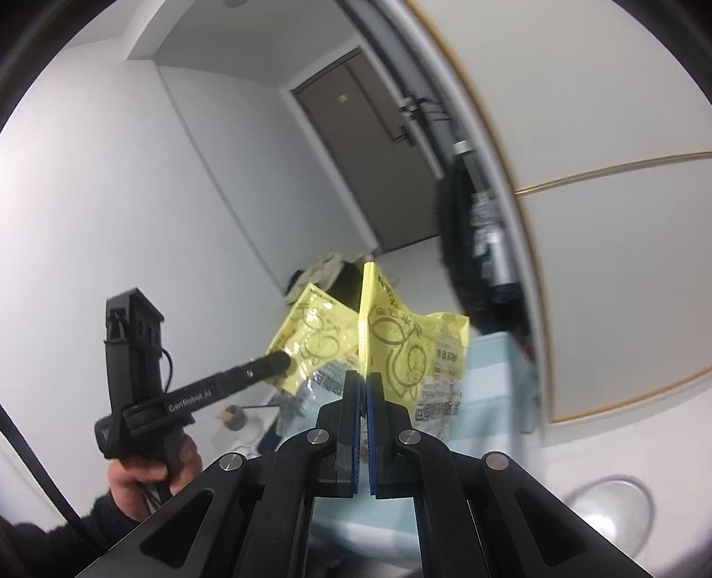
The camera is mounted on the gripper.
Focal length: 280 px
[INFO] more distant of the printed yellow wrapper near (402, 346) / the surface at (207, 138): The surface at (207, 138).
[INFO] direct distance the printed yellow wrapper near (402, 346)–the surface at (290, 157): 2.40 metres.
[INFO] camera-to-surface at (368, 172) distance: 2.56 metres.
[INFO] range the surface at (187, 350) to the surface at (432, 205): 2.31 metres.
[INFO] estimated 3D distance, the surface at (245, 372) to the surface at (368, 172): 2.66 metres.
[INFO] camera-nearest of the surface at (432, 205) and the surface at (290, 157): The surface at (290, 157).
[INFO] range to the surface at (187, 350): 1.10 metres.
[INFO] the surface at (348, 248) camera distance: 2.58 metres.
